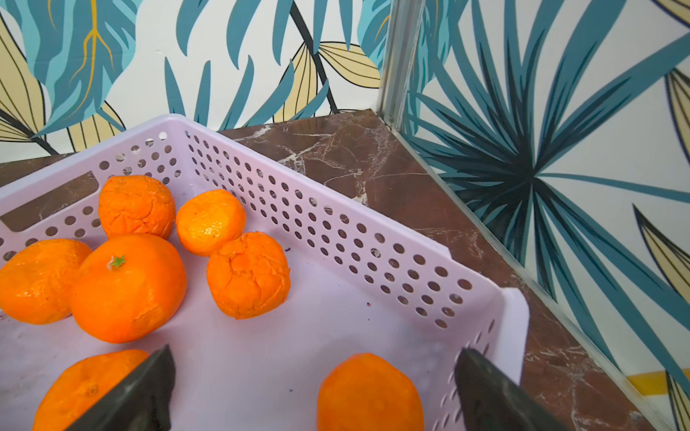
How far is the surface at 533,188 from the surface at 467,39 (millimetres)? 183
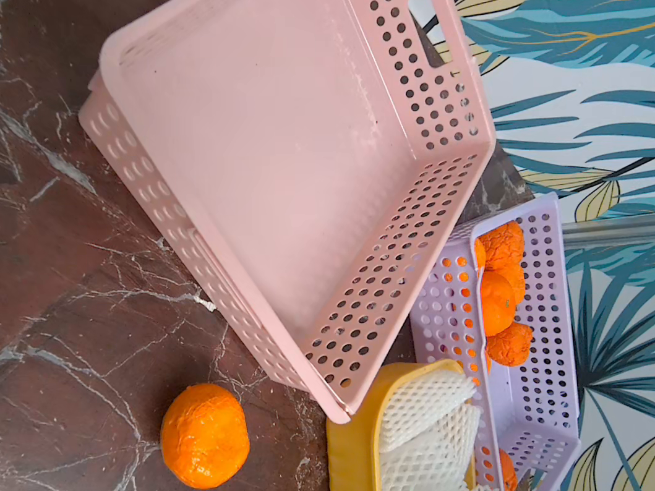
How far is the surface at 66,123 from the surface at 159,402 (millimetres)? 182
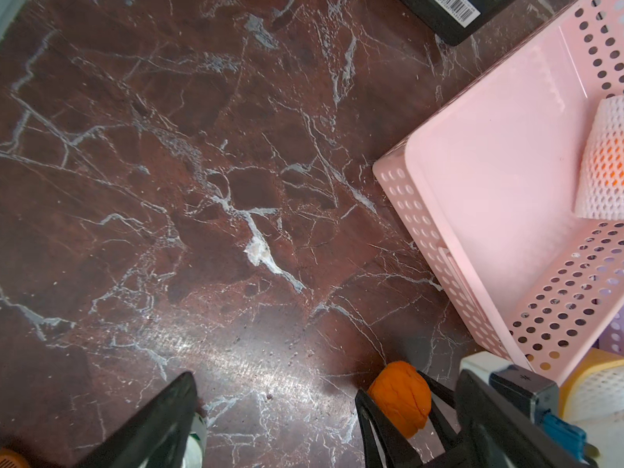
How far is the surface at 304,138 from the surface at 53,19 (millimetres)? 199
